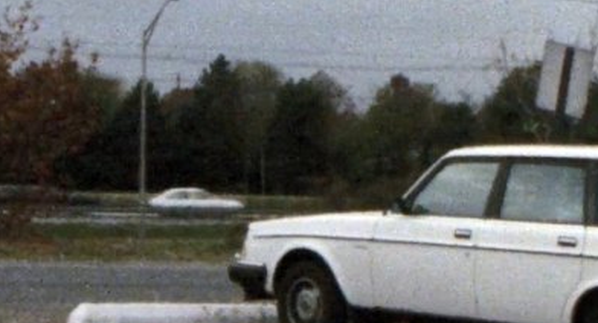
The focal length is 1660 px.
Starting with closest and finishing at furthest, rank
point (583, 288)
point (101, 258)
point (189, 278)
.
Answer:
1. point (583, 288)
2. point (189, 278)
3. point (101, 258)

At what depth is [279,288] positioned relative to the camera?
13129mm

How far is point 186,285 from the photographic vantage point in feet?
69.9

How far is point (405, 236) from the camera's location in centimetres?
1212

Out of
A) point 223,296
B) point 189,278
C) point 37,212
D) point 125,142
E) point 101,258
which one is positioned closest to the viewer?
point 223,296

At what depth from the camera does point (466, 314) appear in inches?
460

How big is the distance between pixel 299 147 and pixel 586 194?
191 ft

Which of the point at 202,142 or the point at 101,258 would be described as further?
the point at 202,142

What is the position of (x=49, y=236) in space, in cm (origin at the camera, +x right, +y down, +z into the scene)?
(-537, 162, 3551)

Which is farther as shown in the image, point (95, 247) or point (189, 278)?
point (95, 247)

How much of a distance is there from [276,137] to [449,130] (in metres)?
29.8

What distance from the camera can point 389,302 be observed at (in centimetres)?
1223

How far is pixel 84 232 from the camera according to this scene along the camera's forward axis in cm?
3949

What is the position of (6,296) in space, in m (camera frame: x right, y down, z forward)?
(-3.20, 1.48, 18.06)

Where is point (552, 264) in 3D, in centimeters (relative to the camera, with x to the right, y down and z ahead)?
(170, 69, 1119)

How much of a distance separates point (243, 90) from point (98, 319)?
61.6m

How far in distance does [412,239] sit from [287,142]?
2265 inches

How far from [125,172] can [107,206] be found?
22.9 meters

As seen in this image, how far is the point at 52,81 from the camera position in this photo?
113 feet

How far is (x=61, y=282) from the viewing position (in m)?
20.9

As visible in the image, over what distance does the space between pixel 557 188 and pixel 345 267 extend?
1853mm

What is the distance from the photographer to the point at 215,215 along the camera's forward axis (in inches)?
1900

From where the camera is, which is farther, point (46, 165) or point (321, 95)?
point (321, 95)
